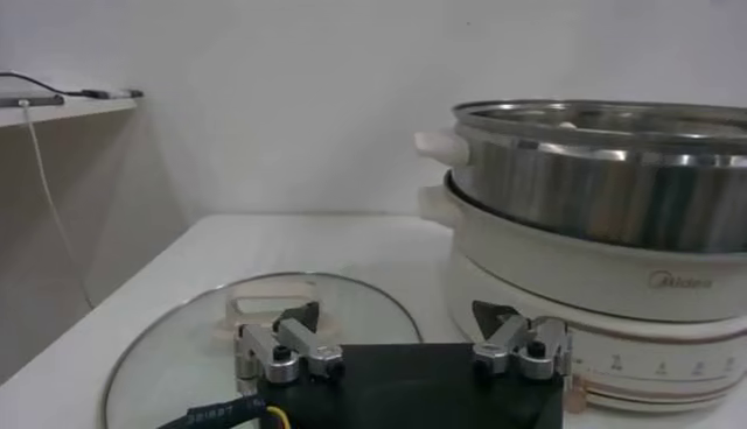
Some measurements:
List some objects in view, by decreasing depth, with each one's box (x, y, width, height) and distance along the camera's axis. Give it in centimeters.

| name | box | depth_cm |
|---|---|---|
| white wall shelf | [0, 99, 137, 28] | 51.8 |
| glass pot lid | [100, 273, 321, 156] | 36.0 |
| white electric cooker | [417, 100, 330, 313] | 24.9 |
| stainless steel steamer pot | [418, 100, 329, 153] | 22.9 |

